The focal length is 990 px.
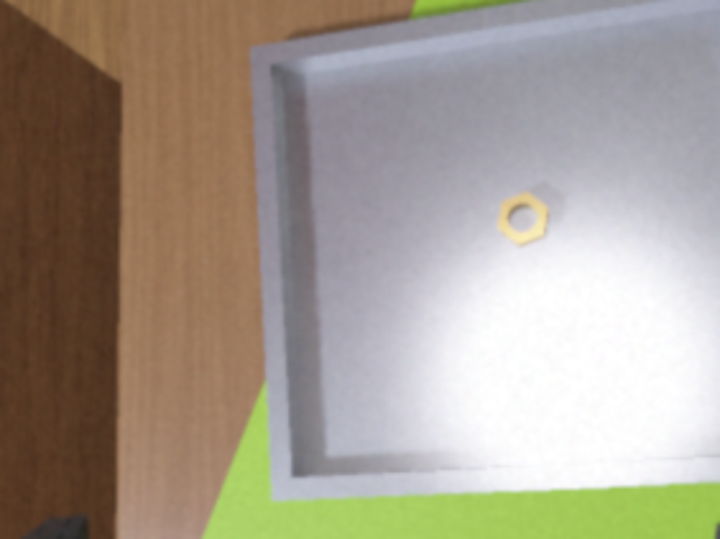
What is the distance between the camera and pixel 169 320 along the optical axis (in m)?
0.384

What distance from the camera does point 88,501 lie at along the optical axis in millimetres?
1049

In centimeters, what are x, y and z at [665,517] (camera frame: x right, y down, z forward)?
(10.3, 8.3, 32.9)

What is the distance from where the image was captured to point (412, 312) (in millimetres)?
358

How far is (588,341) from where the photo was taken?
0.342 metres

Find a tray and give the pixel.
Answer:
[557,320]

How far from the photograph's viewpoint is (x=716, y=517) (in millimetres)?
325

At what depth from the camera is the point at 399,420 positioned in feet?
1.157

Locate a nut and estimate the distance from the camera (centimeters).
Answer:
(511, 208), 34.7 centimeters

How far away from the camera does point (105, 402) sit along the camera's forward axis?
1102 mm

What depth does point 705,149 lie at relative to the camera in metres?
0.343

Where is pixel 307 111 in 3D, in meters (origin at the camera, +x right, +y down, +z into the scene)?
(-0.020, -0.060, 0.380)
